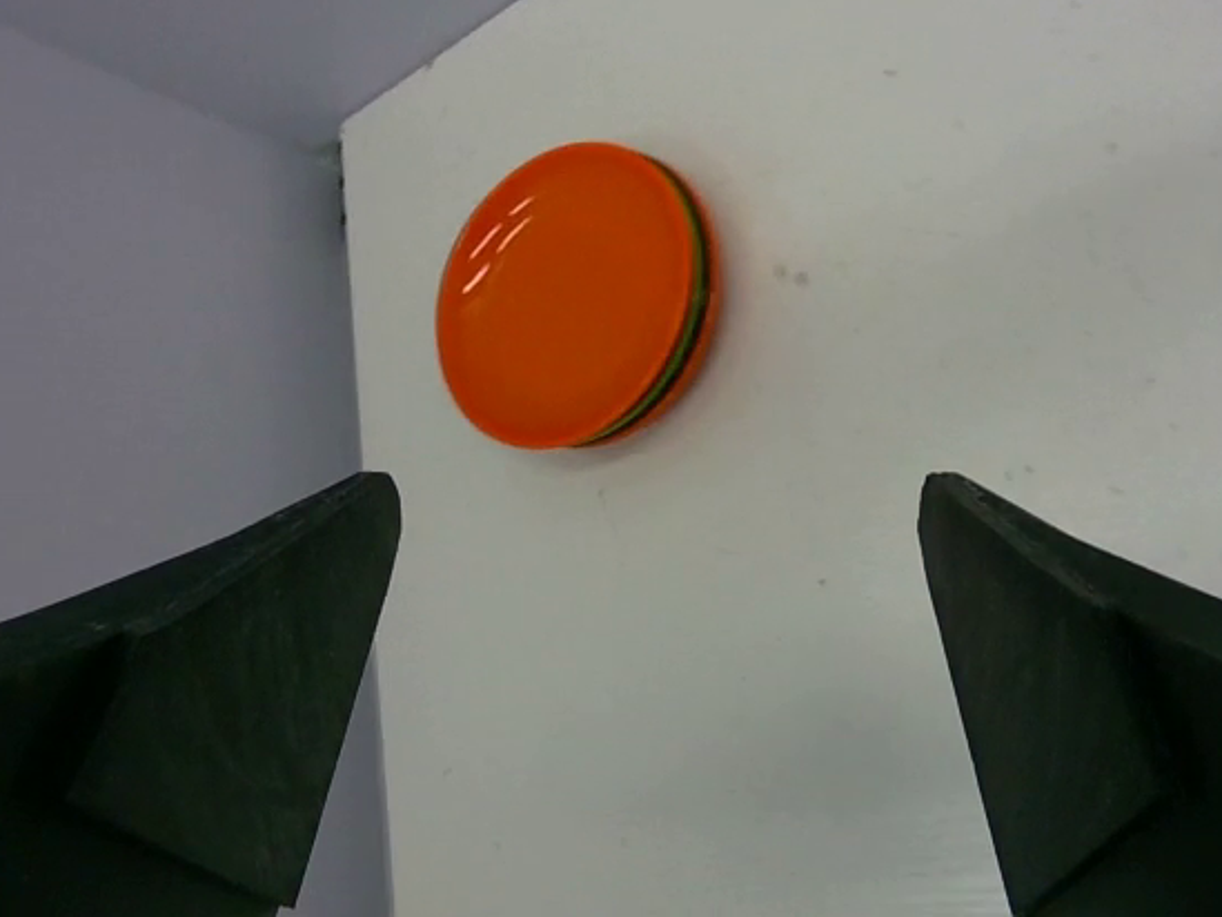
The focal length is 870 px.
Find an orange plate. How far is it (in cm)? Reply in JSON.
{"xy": [566, 283], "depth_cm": 43.3}
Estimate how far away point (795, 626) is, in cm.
36.4
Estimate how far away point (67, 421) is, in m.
0.447
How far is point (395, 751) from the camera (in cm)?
48.5
